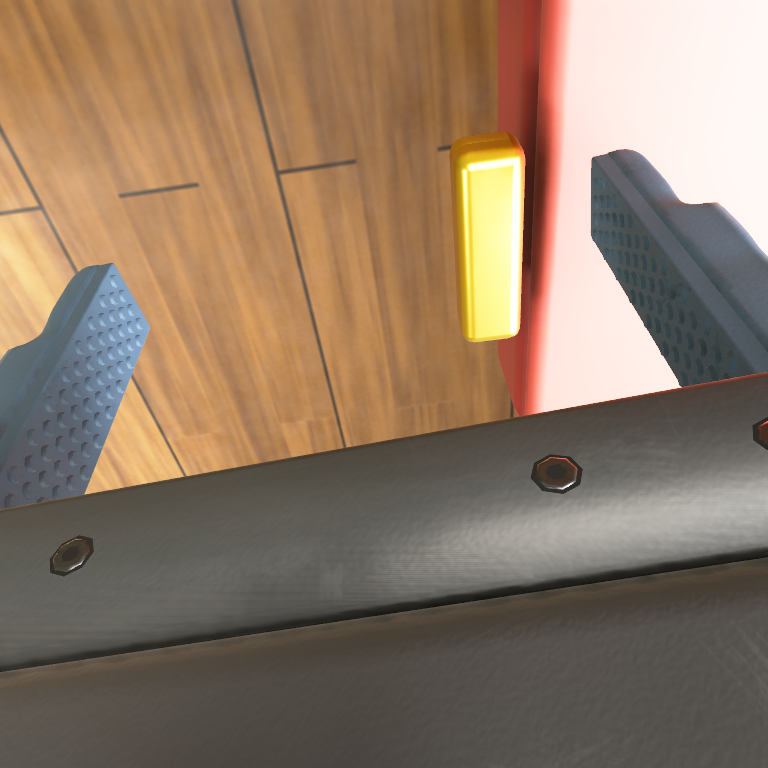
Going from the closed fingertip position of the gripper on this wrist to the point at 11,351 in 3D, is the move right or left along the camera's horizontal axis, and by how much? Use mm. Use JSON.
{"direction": "left", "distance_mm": 67}

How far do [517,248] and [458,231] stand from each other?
0.055 ft

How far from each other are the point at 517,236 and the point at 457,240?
0.016 meters

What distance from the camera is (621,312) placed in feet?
0.662

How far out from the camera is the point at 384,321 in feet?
4.025

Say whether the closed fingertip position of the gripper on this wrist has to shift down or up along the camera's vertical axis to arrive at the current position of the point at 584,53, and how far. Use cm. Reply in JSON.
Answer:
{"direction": "up", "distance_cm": 4.6}

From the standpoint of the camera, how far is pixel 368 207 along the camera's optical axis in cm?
106.3

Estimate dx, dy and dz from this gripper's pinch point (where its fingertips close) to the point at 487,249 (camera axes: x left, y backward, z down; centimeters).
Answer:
(-3.5, -2.0, -0.4)

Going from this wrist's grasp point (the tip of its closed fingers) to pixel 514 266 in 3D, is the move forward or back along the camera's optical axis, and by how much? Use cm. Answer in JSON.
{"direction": "forward", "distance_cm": 2.4}

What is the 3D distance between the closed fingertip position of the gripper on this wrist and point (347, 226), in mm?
967

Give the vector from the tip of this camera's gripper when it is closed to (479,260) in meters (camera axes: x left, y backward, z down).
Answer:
(-0.033, -0.022, -0.001)

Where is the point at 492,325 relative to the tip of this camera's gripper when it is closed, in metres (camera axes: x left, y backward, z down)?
(-0.040, -0.038, 0.015)

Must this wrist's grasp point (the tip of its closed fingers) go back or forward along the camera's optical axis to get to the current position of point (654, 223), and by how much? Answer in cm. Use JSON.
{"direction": "back", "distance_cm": 3.7}

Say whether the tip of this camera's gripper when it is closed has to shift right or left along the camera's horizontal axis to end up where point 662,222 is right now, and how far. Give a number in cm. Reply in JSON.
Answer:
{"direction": "right", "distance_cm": 5.7}

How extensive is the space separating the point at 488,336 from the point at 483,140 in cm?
5.7

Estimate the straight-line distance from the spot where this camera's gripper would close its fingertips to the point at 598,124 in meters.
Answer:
0.072

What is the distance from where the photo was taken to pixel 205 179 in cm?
101.2

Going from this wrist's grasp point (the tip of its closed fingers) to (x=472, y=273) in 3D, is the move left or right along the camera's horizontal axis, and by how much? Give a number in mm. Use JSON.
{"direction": "right", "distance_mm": 32}

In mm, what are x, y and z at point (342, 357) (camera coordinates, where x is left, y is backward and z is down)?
(85, -1281, -54)

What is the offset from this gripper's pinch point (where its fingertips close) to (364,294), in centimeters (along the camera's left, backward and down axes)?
(2.9, -103.2, -13.6)
